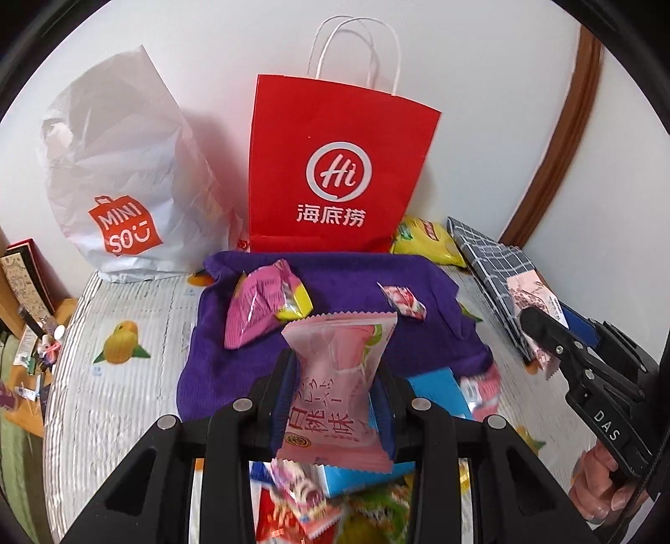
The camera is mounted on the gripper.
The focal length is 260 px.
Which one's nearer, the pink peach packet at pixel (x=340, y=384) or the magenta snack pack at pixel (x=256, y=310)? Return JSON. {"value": "pink peach packet"}
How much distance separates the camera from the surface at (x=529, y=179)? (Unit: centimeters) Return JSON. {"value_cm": 48.1}
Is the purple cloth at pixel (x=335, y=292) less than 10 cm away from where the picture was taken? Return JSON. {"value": false}
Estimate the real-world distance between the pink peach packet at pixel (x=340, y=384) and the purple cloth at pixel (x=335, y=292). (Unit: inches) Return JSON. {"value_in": 10.7}
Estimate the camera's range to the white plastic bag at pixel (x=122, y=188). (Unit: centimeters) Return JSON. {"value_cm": 19.1}
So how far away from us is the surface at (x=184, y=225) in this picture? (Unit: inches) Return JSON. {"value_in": 10.6}
